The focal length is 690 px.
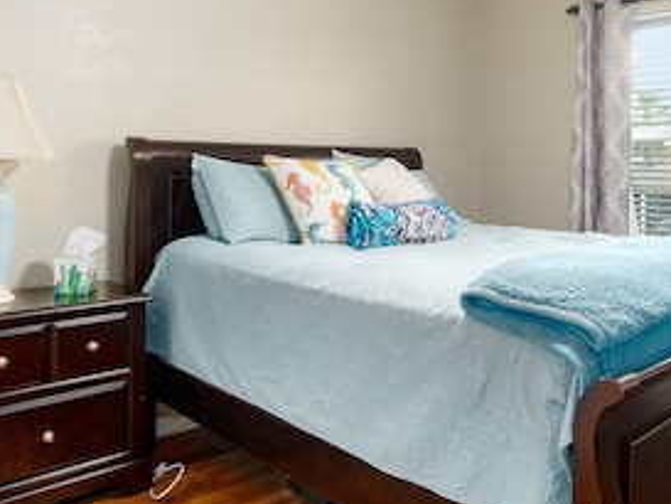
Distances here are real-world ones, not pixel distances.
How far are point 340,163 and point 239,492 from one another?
1.38 m

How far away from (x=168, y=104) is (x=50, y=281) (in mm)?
871

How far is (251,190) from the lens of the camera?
2.97 m

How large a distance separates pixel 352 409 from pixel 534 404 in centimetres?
63

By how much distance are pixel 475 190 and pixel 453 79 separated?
28.9 inches

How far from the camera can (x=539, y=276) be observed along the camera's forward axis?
1525 mm

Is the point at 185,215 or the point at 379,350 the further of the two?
the point at 185,215

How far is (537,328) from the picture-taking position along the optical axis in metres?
1.43

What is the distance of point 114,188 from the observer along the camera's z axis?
308cm

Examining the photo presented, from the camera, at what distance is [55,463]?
2.54 metres

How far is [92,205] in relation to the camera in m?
3.03

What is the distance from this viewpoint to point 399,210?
2.85 metres

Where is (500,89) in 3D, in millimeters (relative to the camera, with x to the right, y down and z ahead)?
(1054, -1035, 4201)

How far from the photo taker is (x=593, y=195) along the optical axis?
11.8ft

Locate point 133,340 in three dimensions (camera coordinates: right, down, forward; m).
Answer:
(-0.69, 0.30, 2.66)

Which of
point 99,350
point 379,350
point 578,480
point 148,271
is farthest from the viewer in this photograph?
point 148,271

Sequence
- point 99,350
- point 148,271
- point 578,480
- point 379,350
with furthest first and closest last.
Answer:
point 148,271
point 99,350
point 379,350
point 578,480

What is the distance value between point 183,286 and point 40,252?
1.97ft

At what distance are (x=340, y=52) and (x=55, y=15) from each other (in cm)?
140

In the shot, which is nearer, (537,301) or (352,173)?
(537,301)

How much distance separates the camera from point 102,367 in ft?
8.54

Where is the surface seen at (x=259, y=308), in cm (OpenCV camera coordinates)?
(-23, 17, 234)
